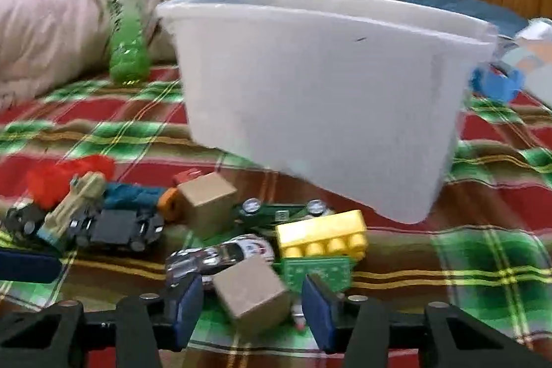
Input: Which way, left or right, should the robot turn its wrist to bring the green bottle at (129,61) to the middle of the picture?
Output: left
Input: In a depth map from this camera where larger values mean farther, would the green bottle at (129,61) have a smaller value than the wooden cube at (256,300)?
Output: no
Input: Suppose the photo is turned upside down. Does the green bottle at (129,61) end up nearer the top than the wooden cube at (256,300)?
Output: no
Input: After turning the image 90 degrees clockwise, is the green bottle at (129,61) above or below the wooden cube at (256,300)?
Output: above
